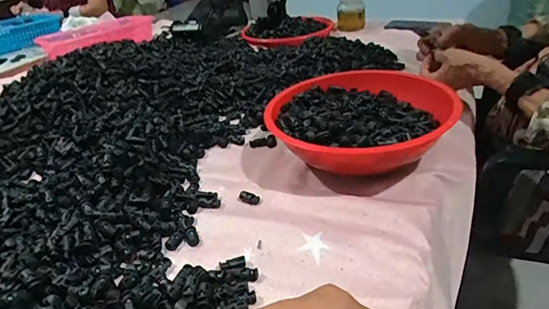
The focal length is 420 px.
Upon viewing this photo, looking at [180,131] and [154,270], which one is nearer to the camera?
[154,270]

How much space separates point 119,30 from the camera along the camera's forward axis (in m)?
1.173

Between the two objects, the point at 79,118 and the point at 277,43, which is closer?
the point at 79,118

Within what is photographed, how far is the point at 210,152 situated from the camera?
64.1 centimetres

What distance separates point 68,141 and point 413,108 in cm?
52.2

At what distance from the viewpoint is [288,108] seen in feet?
1.900

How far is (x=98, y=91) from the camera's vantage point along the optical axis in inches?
27.16

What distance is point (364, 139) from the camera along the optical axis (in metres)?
0.486

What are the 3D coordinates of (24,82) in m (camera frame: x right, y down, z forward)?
(-0.467, -0.135, 0.782)

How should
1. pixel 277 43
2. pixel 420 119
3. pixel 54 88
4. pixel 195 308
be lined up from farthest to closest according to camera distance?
1. pixel 277 43
2. pixel 54 88
3. pixel 420 119
4. pixel 195 308

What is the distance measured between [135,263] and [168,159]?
0.178 m

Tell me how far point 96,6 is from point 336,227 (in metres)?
1.485

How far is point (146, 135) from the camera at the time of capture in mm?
591

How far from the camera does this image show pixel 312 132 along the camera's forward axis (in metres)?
0.509

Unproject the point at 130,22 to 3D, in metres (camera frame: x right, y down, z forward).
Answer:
(-0.422, -0.384, 1.222)

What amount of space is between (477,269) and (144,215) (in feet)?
2.839

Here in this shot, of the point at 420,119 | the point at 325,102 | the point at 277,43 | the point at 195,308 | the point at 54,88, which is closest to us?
the point at 195,308

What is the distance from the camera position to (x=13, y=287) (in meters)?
0.391

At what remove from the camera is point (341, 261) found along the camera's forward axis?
42.2 centimetres

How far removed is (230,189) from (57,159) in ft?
0.946

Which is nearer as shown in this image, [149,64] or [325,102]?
[325,102]

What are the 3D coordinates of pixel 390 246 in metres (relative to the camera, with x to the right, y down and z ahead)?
(0.118, 0.093, 0.424)

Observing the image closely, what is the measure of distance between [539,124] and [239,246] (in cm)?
40.0
